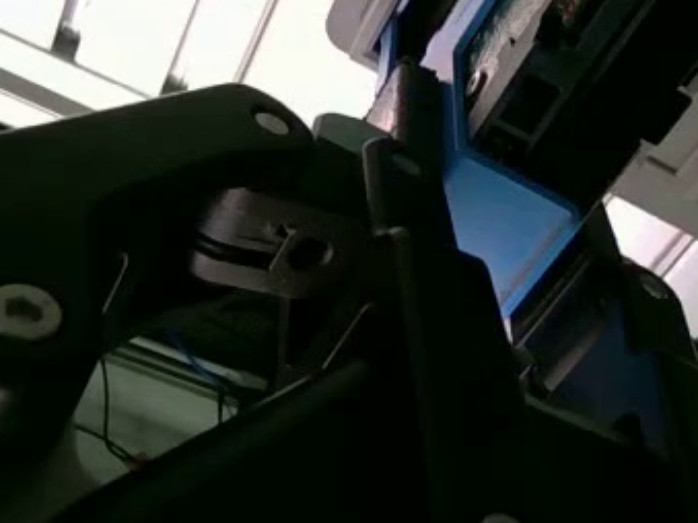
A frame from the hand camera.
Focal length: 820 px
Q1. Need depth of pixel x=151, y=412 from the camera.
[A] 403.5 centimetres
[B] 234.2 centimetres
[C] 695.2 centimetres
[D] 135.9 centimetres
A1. D

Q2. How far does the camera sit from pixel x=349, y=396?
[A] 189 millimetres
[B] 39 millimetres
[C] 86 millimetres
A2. C

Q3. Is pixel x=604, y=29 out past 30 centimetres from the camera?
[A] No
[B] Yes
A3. A

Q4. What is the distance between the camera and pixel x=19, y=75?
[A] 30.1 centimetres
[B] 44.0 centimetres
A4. A

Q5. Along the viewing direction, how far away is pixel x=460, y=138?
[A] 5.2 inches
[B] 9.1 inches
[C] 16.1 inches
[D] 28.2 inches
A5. A

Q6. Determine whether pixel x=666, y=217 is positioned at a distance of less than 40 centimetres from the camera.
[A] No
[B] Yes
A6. B

